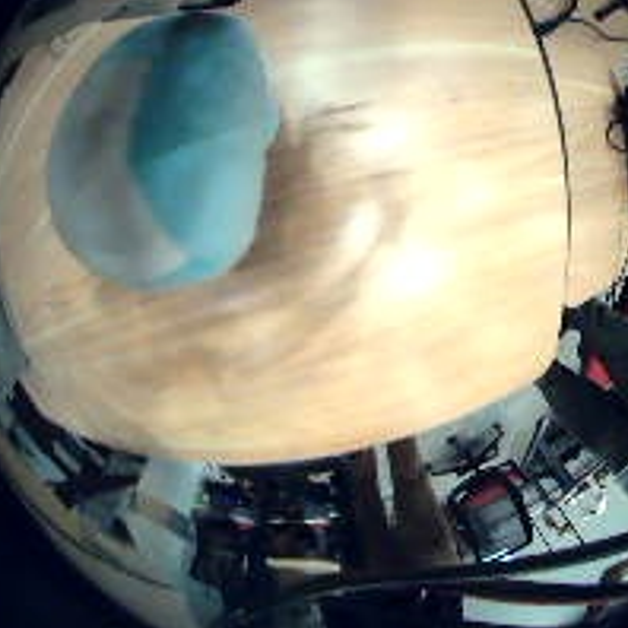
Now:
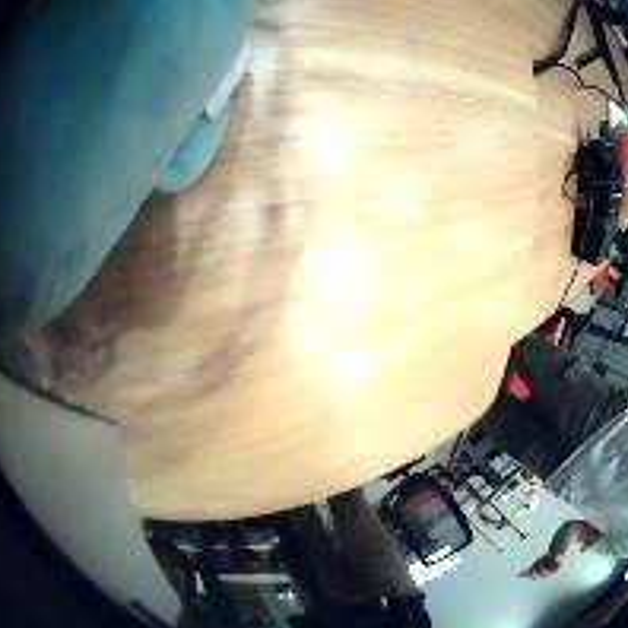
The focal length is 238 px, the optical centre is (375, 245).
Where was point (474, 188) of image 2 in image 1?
[487, 130]
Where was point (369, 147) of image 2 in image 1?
[391, 108]
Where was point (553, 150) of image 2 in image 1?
[586, 100]
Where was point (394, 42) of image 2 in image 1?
[396, 33]
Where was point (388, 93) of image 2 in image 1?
[398, 69]
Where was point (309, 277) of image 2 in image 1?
[358, 203]
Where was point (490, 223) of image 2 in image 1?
[511, 160]
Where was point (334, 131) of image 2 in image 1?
[364, 101]
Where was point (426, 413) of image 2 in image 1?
[478, 355]
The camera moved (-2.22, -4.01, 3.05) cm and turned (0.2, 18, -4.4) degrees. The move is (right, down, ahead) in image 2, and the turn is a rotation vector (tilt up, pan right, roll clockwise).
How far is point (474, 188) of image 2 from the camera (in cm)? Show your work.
Match in image 1: (487, 130)
Lens distortion: too large to triangulate
Estimated depth ≈ 12.7 cm
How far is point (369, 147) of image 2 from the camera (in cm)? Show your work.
Match in image 1: (391, 108)
Lens distortion: too large to triangulate
Estimated depth ≈ 9.5 cm
